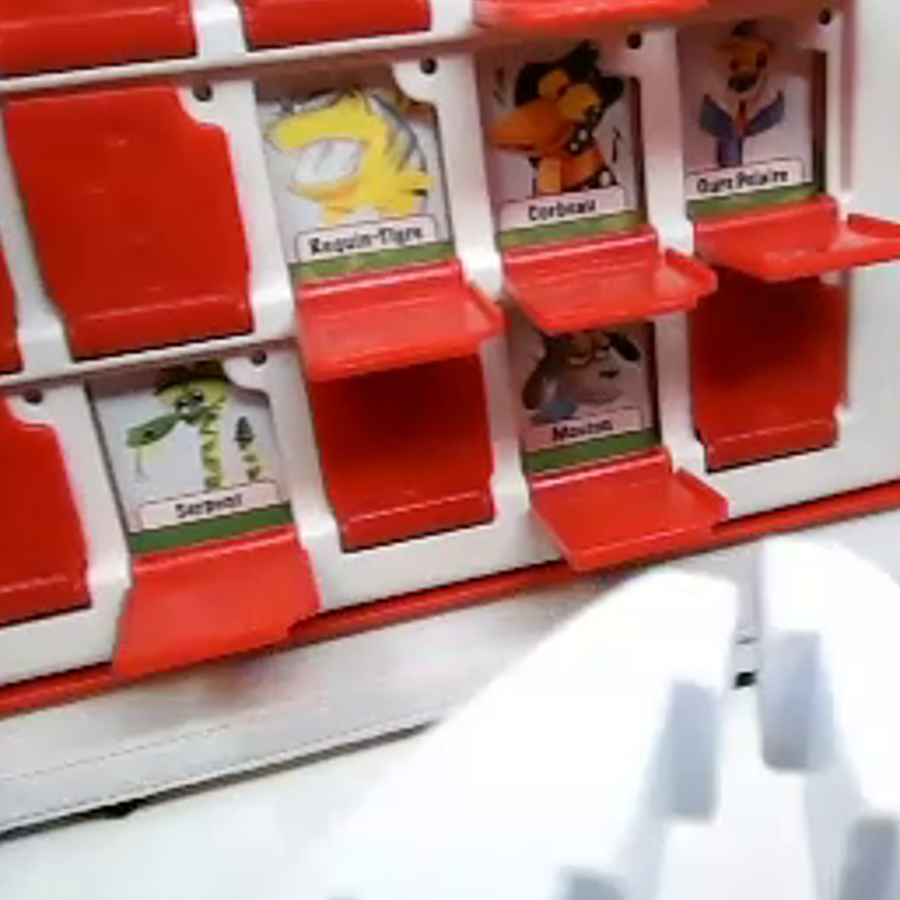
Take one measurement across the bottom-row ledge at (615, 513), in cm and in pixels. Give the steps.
Real size ≈ 2.8 cm
Edges: (549, 531), (712, 488)
Size in pixels = √((712 − 549)² + (531 − 488)²) = 169 px
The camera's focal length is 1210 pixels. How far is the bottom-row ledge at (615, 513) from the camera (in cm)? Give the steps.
Distance = focal length × real size / size in pixels = 1210 × 2.8 / 169 = 20.0 cm
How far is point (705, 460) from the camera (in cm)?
21.6
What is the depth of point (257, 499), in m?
0.20
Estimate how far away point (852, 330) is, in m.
0.21
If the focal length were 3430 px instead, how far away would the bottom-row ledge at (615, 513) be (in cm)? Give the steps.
Distance = focal length × real size / size in pixels = 3430 × 2.8 / 169 = 56.8 cm
